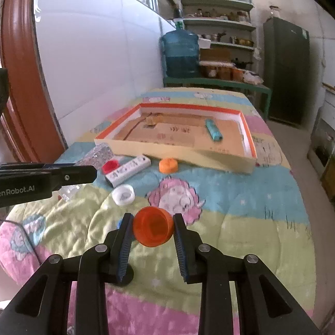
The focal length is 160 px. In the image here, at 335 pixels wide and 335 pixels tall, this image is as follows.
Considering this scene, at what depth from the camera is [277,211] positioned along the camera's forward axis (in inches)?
7.05

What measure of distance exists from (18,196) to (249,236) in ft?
0.73

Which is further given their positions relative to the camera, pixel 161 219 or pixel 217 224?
pixel 217 224

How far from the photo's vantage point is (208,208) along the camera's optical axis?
19.4 cm

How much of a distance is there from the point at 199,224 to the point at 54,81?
41.0cm

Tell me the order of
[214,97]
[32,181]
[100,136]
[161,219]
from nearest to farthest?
1. [32,181]
2. [161,219]
3. [100,136]
4. [214,97]

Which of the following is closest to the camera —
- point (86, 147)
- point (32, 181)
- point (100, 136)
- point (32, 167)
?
point (32, 181)

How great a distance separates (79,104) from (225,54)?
45.36 inches

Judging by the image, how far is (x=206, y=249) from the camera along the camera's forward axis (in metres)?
0.07

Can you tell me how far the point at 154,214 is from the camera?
106mm

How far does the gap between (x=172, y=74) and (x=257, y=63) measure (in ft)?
4.61

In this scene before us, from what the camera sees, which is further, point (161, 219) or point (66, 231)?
point (66, 231)

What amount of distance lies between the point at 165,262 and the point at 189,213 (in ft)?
0.23

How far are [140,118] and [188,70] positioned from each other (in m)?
0.85

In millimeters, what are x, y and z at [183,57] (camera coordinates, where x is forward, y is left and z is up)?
(967, -139, 813)

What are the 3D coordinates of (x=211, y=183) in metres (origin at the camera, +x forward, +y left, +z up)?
(0.226, -0.064, -0.023)

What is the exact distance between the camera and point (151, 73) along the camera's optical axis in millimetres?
817

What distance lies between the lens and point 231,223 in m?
0.18

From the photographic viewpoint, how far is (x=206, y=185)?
22.4 cm

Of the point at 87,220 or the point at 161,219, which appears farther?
the point at 87,220

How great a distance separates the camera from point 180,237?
0.08m

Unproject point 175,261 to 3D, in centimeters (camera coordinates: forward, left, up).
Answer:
(14.4, -0.9, -9.6)

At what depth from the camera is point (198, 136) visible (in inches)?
13.03
